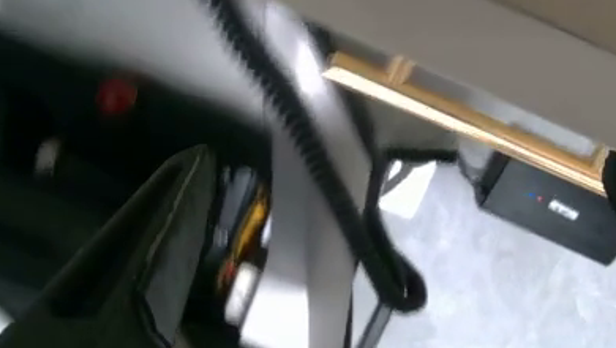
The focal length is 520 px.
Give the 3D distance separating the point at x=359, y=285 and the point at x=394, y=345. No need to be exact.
about 41 cm

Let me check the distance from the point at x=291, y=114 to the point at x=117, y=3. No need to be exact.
about 15 cm

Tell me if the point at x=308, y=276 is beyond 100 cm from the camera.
no

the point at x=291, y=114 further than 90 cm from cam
no

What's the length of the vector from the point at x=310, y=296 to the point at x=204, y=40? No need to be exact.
about 25 cm

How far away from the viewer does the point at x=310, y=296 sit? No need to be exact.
about 49 cm

